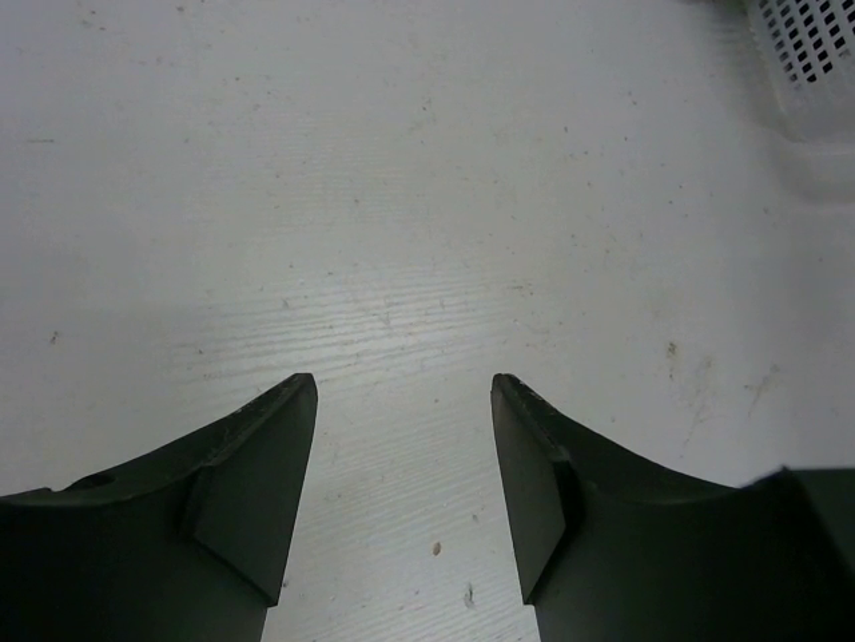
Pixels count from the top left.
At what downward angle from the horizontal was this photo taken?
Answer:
62 deg.
